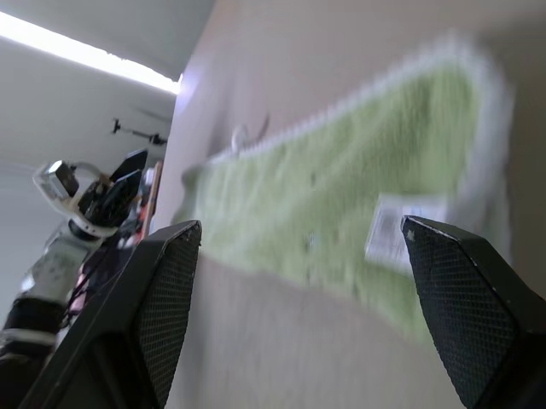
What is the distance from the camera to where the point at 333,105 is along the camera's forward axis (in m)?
0.21

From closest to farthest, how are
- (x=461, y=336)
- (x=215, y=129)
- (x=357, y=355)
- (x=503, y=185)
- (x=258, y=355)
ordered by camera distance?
(x=461, y=336)
(x=503, y=185)
(x=357, y=355)
(x=258, y=355)
(x=215, y=129)

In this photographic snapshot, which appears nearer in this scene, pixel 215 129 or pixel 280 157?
pixel 280 157

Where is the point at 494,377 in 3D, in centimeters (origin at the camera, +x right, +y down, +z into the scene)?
(4.2, 3.2, 6.1)

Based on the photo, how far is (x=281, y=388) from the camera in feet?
0.72

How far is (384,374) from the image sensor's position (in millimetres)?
149

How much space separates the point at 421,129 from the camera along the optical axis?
0.14m

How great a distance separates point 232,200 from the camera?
1.120 feet

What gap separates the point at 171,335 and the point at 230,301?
24.5 cm

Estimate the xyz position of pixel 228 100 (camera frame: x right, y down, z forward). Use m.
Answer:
(-0.053, -0.136, 0.442)

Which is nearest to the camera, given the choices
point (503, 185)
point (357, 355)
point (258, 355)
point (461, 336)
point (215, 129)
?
point (461, 336)

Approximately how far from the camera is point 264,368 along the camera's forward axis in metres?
0.24

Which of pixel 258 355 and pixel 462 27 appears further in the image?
pixel 258 355

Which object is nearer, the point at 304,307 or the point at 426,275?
the point at 426,275

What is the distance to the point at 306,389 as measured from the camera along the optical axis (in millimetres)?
197

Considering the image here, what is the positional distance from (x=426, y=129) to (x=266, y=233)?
15.1 cm

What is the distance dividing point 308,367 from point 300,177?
11.8 cm

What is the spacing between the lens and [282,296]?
23.3cm

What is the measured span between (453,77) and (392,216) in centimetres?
6.0

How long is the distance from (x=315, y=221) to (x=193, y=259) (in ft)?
0.39

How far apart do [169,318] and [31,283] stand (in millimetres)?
494

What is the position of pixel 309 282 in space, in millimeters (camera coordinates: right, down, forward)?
(25, 49, 208)

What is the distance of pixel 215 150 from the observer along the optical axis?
451mm
